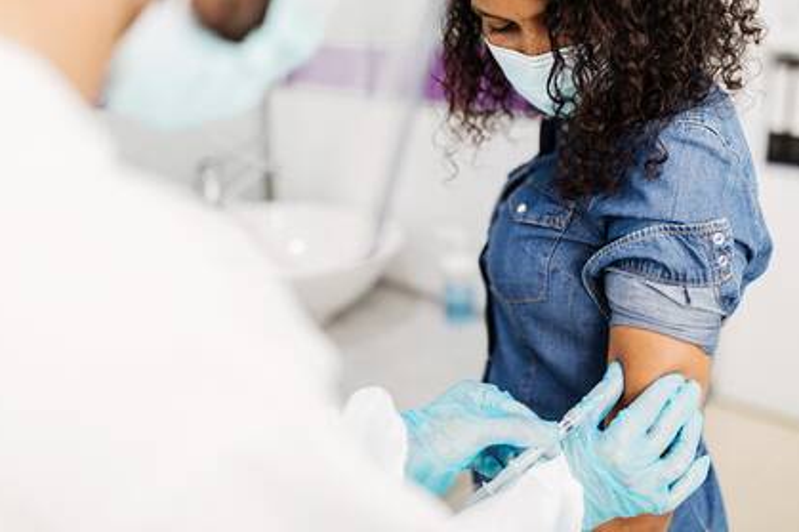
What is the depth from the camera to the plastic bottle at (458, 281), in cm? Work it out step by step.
Opposite edges: (457, 229), (463, 322)
True span across the view ≈ 15.6 cm
Span in pixels = √((463 − 457)² + (322 − 229)²) = 93 px
Focal length ≈ 780 px
Distance from the camera = focal length × true span / span in pixels = 780 × 15.6 / 93 = 130.8 cm
